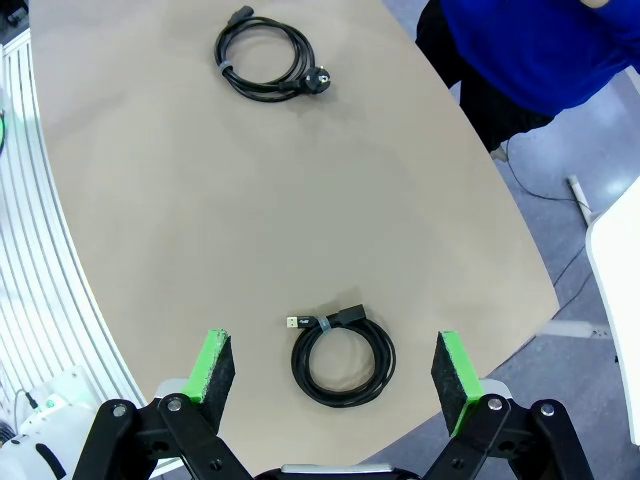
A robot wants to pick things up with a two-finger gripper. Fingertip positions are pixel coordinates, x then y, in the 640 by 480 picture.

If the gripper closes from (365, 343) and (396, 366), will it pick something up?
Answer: No

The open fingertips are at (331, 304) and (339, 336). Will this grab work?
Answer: Yes

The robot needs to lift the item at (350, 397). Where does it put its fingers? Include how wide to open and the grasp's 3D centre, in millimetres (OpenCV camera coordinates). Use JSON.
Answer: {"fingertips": [[354, 343], [377, 316]], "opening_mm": 45, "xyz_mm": [55, 102, 442]}

